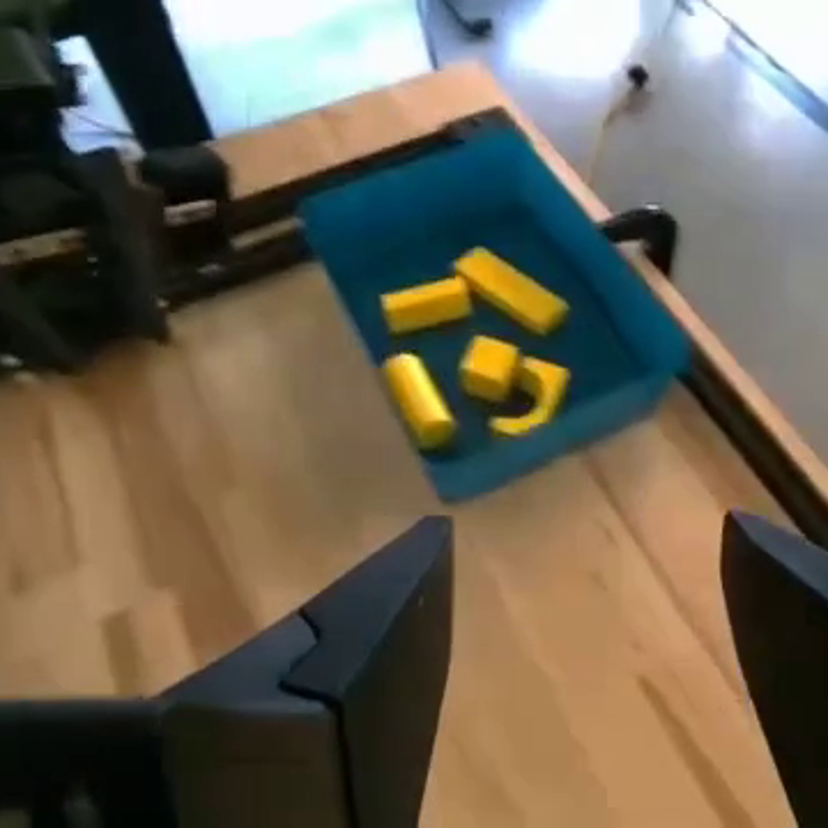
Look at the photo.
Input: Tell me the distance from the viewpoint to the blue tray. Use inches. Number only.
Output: 24.3
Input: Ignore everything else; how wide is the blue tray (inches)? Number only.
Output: 7.5
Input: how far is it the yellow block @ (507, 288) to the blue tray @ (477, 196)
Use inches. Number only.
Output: 4.1
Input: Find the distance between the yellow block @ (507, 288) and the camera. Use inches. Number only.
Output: 22.2
